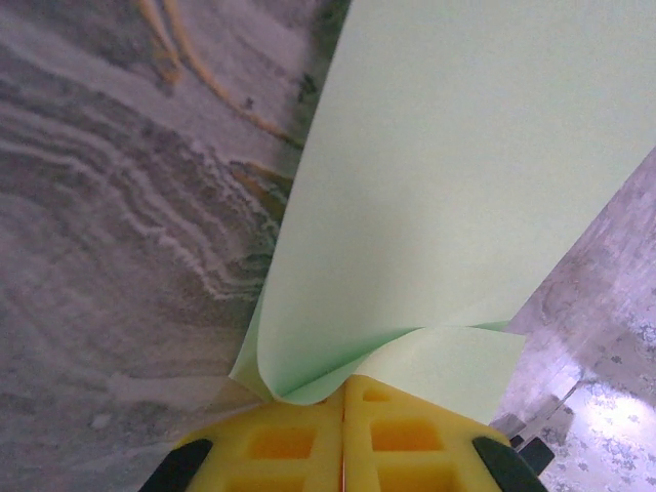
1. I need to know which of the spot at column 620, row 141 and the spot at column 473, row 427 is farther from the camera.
spot at column 620, row 141
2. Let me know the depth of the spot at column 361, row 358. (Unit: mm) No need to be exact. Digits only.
86
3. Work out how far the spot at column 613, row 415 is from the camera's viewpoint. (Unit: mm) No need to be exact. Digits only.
592
